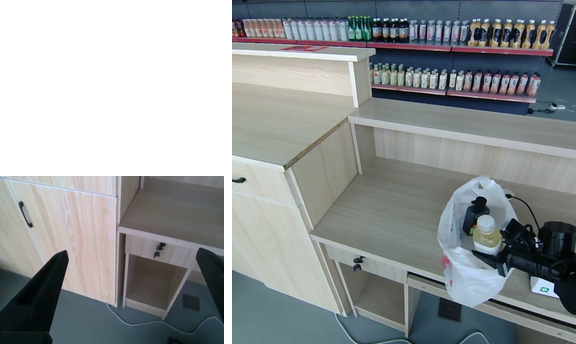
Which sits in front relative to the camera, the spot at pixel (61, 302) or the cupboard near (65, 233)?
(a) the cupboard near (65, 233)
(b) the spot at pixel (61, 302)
(a) the cupboard near (65, 233)
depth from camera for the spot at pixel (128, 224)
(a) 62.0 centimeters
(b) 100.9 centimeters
(a) 62.0 centimeters
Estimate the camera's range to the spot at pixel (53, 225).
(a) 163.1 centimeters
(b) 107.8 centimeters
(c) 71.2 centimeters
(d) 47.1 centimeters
(c) 71.2 centimeters
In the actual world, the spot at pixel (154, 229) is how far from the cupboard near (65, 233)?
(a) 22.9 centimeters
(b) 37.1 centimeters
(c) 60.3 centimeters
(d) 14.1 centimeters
(b) 37.1 centimeters
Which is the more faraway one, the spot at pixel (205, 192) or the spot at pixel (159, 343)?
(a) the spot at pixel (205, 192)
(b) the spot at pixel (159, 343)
(b) the spot at pixel (159, 343)
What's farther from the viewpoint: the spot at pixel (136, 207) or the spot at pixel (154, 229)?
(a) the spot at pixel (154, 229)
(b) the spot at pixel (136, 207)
(b) the spot at pixel (136, 207)
